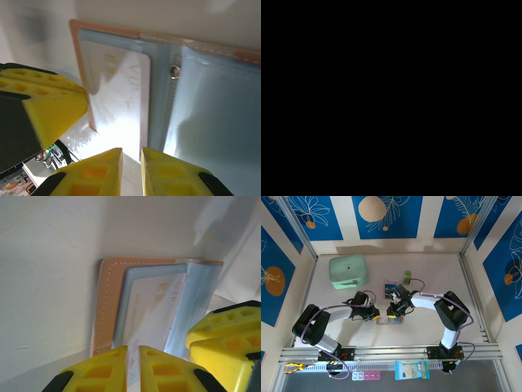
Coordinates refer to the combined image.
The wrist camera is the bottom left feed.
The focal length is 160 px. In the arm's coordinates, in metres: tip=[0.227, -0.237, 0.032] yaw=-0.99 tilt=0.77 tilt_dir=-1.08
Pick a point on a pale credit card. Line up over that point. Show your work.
Pale credit card: at (151, 314)
Spot straight below the gripper: (123, 345)
Offset right in the image ≈ 0.026 m
Offset up in the image ≈ 0.009 m
Image right, in the arm's axes = (cos(yaw), sin(yaw)) = (cos(-0.99), sin(-0.99)) = (0.549, -0.836)
Image up, in the arm's axes = (-sin(yaw), cos(yaw)) = (0.836, 0.549)
Move = offset right × image right + offset up × image up = 0.026 × (0.549, -0.836) + 0.009 × (0.836, 0.549) = (0.022, -0.017) m
Goal = tip + move = (0.227, -0.237) + (0.022, -0.017) = (0.249, -0.254) m
Length of the move = √(0.022² + (-0.017)²) = 0.028 m
Lined up before the move (within 0.02 m)? 0.028 ≥ 0.02, so no
